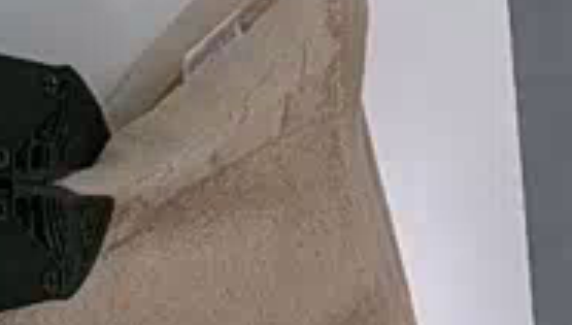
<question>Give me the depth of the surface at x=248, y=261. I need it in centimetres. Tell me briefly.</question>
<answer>From where the picture was taken, the surface at x=248, y=261 is about 25.3 cm away.</answer>
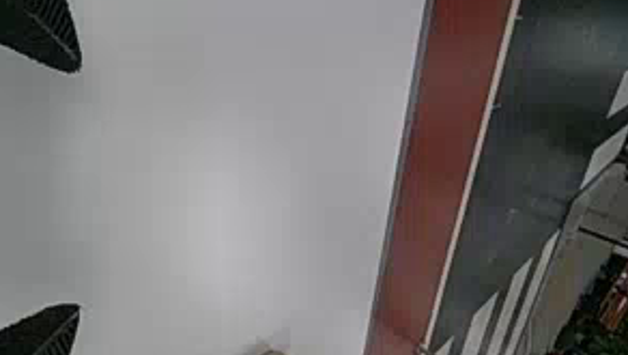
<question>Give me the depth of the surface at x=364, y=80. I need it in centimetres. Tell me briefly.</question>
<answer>From where the picture was taken, the surface at x=364, y=80 is about 39.5 cm away.</answer>
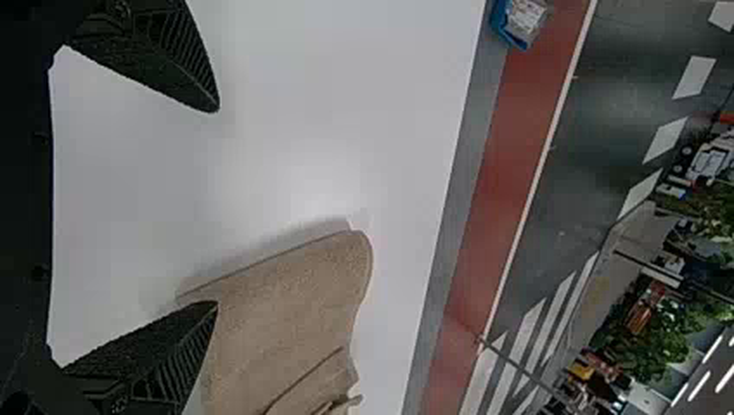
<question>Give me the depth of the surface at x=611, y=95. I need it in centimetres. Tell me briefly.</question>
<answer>From where the picture was taken, the surface at x=611, y=95 is about 328.6 cm away.</answer>
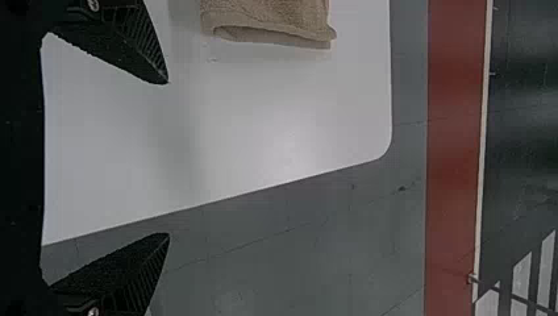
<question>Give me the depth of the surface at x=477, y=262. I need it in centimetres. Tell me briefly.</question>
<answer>From where the picture was taken, the surface at x=477, y=262 is about 255.7 cm away.</answer>
